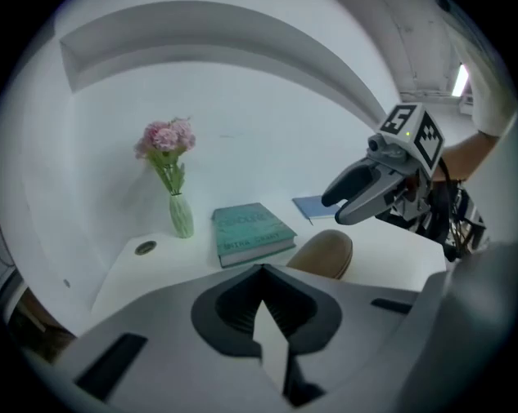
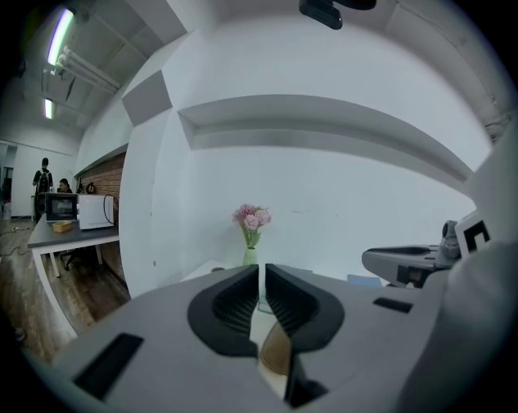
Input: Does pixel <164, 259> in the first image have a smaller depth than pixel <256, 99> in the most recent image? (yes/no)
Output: yes
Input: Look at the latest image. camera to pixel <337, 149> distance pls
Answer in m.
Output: 0.464 m
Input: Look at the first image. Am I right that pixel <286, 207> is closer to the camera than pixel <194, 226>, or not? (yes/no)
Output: no
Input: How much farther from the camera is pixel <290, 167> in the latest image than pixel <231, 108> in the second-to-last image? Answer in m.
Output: 0.163 m
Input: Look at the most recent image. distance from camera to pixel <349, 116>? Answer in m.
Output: 0.375 m
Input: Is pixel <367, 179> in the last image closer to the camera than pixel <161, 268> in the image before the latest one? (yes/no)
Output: no
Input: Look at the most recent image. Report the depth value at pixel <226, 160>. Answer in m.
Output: 0.556 m
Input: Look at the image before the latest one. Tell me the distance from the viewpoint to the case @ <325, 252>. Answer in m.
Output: 0.167 m
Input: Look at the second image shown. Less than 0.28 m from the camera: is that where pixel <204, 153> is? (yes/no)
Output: no
